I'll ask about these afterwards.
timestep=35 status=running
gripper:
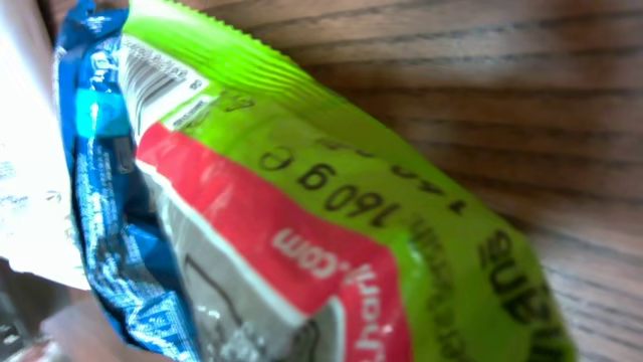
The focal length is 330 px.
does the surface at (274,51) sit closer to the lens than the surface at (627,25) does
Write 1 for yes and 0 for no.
0

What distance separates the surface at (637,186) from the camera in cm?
6.8 cm

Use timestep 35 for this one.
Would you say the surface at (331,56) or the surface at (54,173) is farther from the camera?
the surface at (54,173)

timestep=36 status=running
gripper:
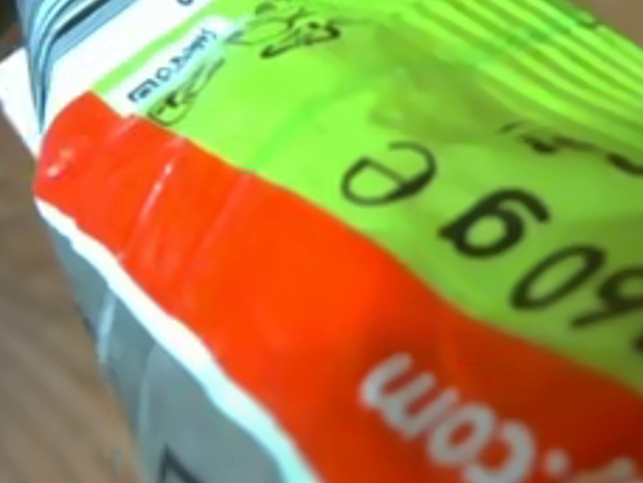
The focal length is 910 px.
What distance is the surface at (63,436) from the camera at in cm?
42.7 cm

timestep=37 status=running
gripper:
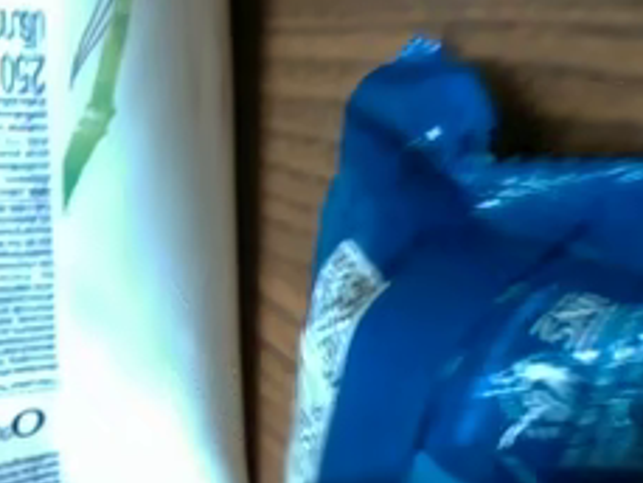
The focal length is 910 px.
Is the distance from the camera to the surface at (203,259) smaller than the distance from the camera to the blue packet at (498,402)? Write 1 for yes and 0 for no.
0

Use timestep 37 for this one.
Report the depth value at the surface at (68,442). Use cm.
16.7 cm

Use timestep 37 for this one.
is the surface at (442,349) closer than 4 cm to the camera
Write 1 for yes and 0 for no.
0

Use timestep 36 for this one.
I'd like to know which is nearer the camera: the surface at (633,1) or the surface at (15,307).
the surface at (633,1)

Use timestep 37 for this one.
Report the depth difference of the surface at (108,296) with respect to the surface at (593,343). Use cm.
8.0 cm

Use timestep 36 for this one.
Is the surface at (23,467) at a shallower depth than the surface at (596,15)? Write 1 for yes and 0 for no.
0

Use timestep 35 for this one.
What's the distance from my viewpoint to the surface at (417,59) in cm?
8.2 cm

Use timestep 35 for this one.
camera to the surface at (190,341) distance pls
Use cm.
17.5 cm

